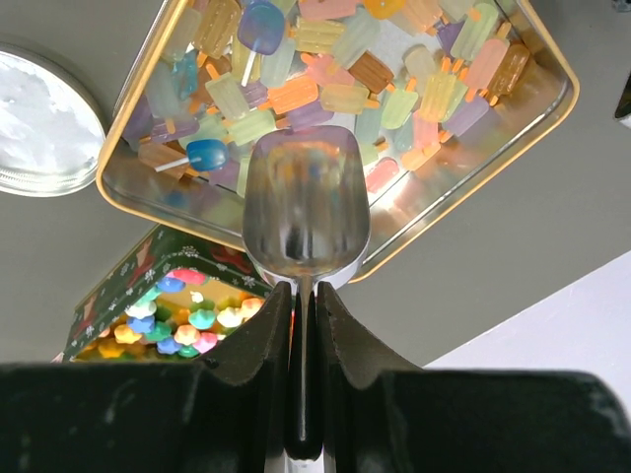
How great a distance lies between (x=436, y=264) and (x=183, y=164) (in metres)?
0.265

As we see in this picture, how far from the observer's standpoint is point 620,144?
306mm

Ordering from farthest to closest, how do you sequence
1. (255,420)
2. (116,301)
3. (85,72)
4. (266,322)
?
(116,301)
(85,72)
(266,322)
(255,420)

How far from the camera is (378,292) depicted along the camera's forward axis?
0.406m

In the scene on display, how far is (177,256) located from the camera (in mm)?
242

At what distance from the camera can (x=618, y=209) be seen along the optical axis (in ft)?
1.226

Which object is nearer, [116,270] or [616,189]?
[116,270]

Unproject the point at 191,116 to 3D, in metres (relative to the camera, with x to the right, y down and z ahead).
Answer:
(-0.067, -0.067, 0.210)

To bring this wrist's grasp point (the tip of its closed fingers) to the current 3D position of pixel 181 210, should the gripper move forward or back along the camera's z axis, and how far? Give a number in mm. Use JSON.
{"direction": "forward", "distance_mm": 71}

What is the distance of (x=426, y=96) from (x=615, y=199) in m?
0.259

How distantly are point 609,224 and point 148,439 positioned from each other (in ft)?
1.579

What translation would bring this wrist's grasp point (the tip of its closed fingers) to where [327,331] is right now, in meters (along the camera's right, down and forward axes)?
(0.007, 0.003, -0.052)

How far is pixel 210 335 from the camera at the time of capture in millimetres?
385

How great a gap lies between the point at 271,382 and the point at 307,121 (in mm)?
185

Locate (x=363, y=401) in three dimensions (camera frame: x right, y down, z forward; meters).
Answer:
(0.005, 0.018, 0.042)

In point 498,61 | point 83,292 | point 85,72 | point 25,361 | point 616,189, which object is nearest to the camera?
point 85,72

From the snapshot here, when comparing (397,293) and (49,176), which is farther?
(397,293)

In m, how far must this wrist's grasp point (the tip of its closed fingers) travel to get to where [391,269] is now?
0.245

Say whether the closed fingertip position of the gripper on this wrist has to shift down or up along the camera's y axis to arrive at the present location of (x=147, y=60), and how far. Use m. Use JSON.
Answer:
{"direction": "up", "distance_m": 0.088}

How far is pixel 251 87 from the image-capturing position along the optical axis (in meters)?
0.205

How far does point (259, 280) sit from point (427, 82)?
170 mm

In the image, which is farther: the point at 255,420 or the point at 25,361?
the point at 25,361

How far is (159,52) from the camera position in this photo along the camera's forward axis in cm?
14.2

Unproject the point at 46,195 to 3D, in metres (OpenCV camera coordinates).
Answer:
(-0.163, -0.027, 0.232)

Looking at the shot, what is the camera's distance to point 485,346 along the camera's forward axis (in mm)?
537

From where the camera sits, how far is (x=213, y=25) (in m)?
0.176

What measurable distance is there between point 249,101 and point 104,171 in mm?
83
